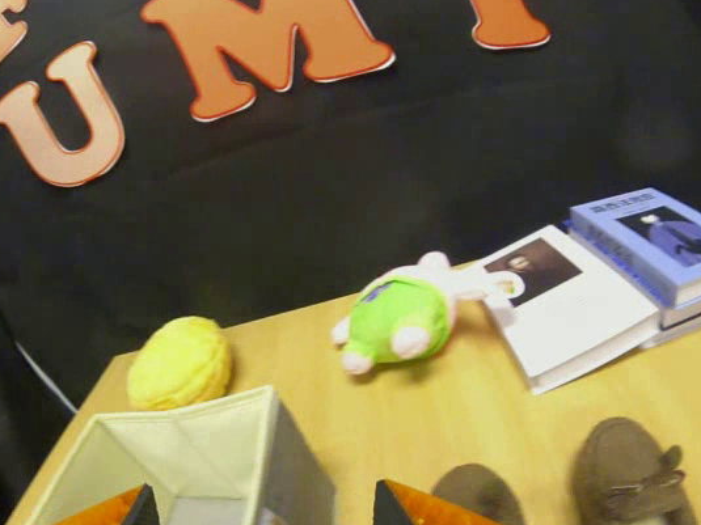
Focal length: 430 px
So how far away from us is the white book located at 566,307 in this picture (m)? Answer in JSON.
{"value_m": 0.441}

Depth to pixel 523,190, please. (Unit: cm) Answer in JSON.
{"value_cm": 72.6}

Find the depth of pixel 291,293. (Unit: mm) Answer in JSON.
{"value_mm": 804}

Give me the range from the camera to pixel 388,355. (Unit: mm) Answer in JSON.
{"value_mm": 464}

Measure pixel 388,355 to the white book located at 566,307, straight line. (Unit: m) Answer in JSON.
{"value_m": 0.215}

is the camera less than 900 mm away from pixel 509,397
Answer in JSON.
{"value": true}

